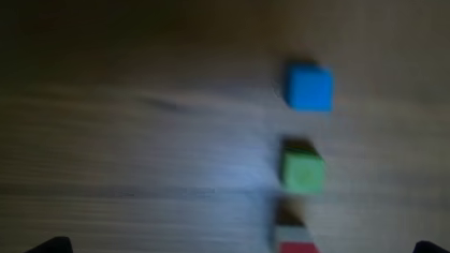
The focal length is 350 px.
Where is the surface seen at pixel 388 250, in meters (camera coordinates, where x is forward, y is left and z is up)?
(0.274, -0.132, -0.100)

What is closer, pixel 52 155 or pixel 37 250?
pixel 37 250

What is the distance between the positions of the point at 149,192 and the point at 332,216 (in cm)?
14.2

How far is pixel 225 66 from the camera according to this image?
0.250m

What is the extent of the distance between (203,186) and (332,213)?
103mm

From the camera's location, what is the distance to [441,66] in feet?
0.826

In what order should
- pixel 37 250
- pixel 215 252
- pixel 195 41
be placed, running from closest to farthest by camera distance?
1. pixel 37 250
2. pixel 195 41
3. pixel 215 252

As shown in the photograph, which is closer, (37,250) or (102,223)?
(37,250)

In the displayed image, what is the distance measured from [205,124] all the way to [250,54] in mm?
60

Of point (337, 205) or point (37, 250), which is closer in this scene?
point (37, 250)

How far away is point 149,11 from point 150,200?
0.449 ft

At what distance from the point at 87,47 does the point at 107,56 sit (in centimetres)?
1.4

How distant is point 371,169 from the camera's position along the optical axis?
0.862ft

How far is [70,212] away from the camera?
26.5cm

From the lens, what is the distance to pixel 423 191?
26.6cm

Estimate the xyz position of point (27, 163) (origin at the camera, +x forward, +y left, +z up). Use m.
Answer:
(0.259, 0.145, -0.027)

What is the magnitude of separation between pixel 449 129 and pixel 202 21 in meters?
0.202

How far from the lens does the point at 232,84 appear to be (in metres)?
0.251

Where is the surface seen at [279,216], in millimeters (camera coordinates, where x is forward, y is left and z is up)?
(268, -43, -70)

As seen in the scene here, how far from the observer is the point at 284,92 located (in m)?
0.252

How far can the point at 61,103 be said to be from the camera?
25.3cm

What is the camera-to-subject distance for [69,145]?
257mm

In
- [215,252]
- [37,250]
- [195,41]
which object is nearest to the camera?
[37,250]
